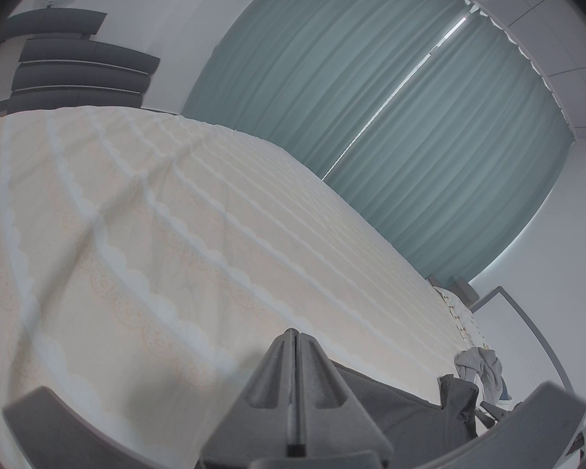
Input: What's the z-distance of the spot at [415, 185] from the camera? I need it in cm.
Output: I'd estimate 121.8 centimetres.
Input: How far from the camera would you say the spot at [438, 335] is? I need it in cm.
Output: Around 45.6 centimetres.
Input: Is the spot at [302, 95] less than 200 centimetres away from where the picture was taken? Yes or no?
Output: Yes
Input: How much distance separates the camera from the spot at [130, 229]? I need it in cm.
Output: Approximately 13.1 centimetres.
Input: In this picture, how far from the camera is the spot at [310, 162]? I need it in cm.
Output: Somewhere near 140.8 centimetres.
